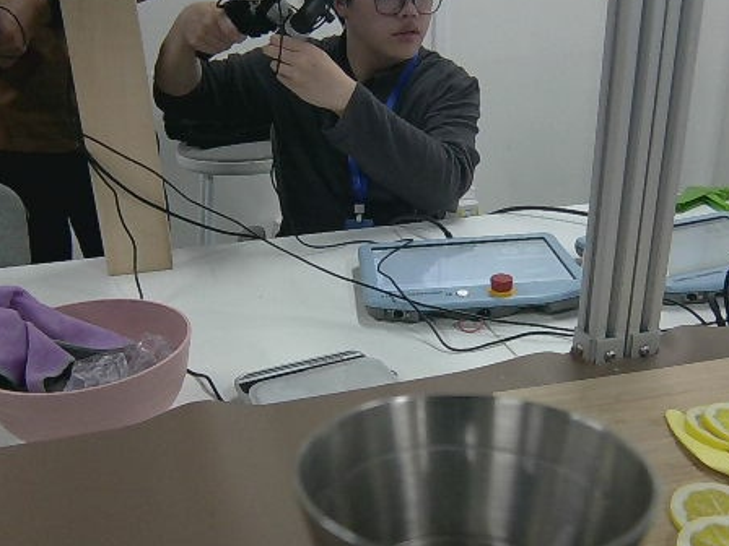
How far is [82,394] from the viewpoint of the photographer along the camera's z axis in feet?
2.040

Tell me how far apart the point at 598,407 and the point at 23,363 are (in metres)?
0.471

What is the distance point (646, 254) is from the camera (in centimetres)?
59.2

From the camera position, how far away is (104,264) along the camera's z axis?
1166 millimetres

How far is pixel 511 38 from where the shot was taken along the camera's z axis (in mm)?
2525

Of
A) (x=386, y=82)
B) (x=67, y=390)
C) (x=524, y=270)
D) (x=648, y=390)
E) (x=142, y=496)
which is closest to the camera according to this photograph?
(x=142, y=496)

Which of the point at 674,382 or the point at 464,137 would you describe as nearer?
the point at 674,382

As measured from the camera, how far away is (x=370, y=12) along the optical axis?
4.101ft

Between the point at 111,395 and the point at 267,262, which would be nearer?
the point at 111,395

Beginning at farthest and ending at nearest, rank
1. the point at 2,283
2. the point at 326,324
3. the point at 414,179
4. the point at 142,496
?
the point at 414,179
the point at 2,283
the point at 326,324
the point at 142,496

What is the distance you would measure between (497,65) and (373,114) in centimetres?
153.0

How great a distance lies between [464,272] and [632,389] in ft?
1.577

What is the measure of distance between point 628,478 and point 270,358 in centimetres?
69.8

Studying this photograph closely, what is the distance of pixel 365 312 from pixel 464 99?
1.727 ft

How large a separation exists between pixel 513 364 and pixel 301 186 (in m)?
0.891

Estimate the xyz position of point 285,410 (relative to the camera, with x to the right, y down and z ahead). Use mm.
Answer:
(-60, 105, 575)

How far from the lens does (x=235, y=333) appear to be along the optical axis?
93.7cm

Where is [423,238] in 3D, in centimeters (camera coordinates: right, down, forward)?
(9.6, -5.6, 122.0)

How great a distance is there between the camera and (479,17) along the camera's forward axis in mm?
2468

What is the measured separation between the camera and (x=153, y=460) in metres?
0.522

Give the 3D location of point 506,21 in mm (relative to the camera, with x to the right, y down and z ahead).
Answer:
(469, -828, 2501)

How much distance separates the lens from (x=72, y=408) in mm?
622

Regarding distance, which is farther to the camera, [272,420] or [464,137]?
[464,137]
